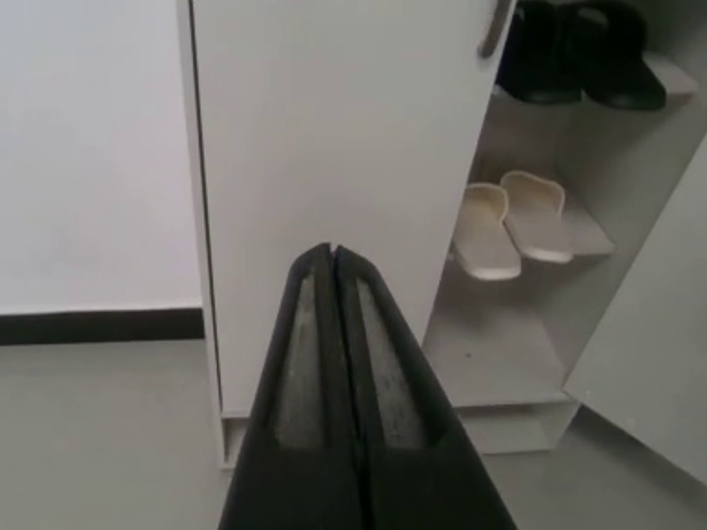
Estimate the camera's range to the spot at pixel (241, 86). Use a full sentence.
Along the camera's viewing axis, the spot at pixel (241, 86) is 49.4 centimeters out.
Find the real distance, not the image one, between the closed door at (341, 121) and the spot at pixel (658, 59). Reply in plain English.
Straight-line distance, the closed door at (341, 121) to the spot at pixel (658, 59): 41.9 centimeters.
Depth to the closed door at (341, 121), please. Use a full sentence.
The closed door at (341, 121) is at a depth of 53.8 centimeters.
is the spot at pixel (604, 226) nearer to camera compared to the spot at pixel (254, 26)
no
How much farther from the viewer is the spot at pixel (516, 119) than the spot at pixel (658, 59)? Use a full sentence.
The distance from the camera to the spot at pixel (516, 119) minus the distance to the spot at pixel (658, 59) comes out to 21.9 centimeters.
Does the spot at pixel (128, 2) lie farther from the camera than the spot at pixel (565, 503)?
no
